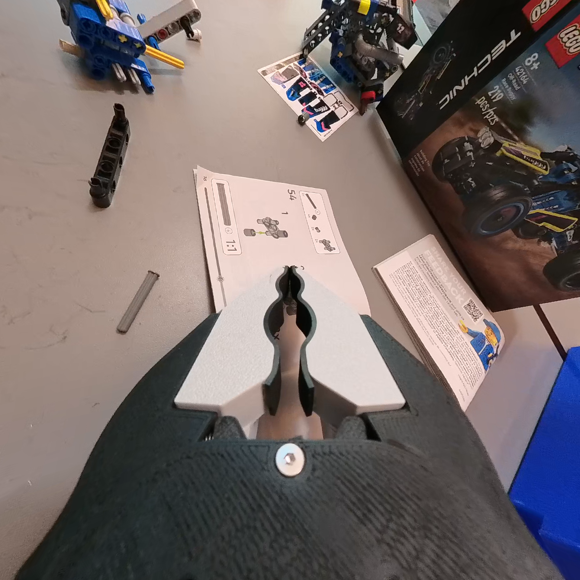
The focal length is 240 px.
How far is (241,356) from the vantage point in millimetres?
77

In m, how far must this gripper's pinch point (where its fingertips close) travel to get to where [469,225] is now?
0.20

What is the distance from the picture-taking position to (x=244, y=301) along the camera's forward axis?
101 millimetres

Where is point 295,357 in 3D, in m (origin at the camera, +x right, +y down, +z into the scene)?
(0.004, 0.041, 0.147)

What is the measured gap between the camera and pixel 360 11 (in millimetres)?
200

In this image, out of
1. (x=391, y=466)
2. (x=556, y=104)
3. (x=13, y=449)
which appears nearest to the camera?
(x=391, y=466)

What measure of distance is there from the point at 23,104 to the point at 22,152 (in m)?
0.03

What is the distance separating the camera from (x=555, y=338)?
317mm

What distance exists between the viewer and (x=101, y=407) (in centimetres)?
10.4

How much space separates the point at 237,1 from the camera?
220 millimetres

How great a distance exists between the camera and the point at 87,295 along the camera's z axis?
112 mm

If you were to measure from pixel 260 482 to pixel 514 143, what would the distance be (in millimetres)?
284

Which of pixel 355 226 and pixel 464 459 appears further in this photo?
pixel 355 226

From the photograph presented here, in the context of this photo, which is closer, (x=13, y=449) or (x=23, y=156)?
(x=13, y=449)

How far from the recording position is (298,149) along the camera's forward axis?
203mm

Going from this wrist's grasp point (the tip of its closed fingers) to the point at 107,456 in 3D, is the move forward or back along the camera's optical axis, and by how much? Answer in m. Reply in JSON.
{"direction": "back", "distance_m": 0.099}

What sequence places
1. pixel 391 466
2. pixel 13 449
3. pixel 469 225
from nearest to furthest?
pixel 391 466 < pixel 13 449 < pixel 469 225

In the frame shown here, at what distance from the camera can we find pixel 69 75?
13.6cm

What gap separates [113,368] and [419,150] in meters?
0.31

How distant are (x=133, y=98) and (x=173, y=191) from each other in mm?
65

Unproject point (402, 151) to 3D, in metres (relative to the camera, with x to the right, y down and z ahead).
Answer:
(0.121, -0.149, 0.262)

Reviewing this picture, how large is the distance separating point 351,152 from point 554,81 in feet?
0.46

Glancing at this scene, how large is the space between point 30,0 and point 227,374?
23.7 centimetres

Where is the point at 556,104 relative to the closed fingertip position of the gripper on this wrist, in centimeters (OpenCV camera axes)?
(18.9, -11.7, 2.0)

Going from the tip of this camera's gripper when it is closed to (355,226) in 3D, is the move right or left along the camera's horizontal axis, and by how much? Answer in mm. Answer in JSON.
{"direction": "right", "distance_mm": 56}

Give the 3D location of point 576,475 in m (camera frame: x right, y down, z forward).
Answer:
(0.216, 0.139, 0.183)
